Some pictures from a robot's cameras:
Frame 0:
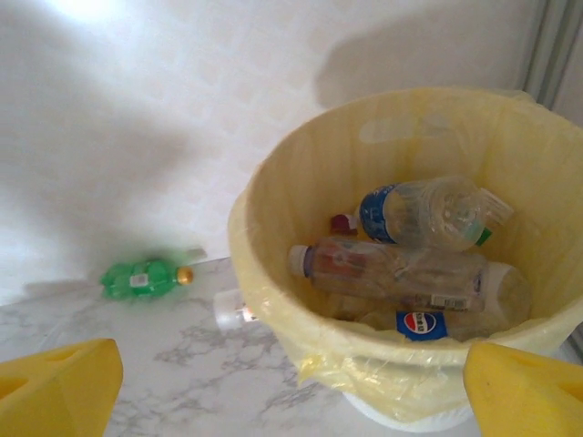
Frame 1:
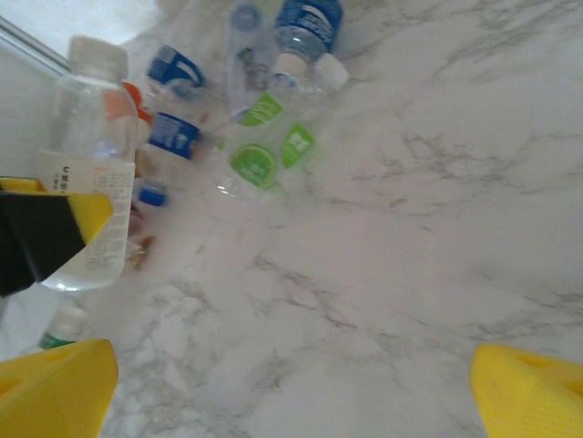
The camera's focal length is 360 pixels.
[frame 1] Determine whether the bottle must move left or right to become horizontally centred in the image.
right

